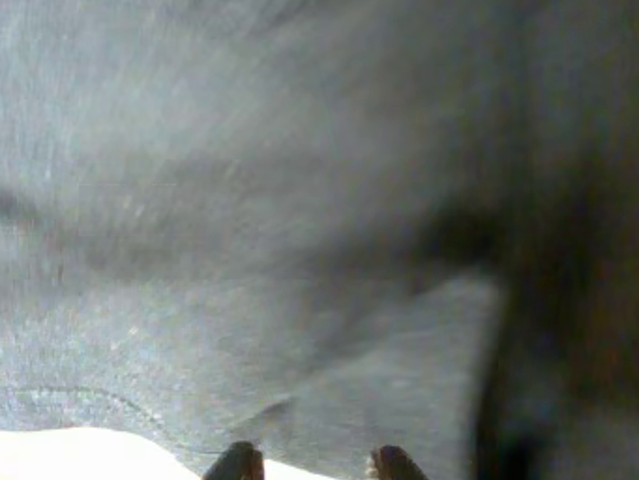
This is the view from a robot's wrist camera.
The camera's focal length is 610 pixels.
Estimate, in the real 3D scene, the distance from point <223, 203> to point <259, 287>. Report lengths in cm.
Around 1.7 cm.
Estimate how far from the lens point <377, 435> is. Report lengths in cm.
14.5 cm from the camera.
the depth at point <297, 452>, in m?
0.163 m.
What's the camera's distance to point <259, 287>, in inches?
It's 4.4 in away.
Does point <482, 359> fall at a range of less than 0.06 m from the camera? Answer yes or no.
No
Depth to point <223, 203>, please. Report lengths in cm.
It's about 11.0 cm away.
